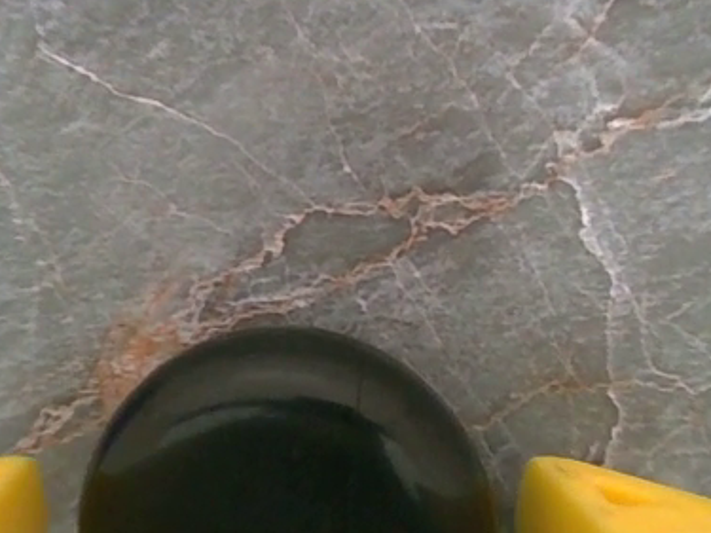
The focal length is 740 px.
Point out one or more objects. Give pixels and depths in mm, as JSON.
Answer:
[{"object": "glossy black round case", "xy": [291, 503], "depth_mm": 79}]

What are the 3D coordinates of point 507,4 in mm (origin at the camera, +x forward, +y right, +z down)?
(93, 19, -33)

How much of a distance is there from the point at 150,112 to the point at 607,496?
2.81 inches

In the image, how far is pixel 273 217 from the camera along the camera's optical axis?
0.10 m

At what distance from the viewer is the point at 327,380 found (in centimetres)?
8.1

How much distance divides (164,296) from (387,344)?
1.20 inches

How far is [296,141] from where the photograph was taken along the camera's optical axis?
0.315 feet

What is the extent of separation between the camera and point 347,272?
0.321 ft

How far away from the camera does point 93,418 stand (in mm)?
101

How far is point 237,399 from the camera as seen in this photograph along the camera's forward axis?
0.08m

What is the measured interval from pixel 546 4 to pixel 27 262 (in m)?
0.08

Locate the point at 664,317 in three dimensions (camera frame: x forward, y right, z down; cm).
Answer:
(9.7, 3.8, 0.6)

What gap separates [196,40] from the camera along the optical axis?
0.311 feet

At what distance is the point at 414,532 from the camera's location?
0.263 ft
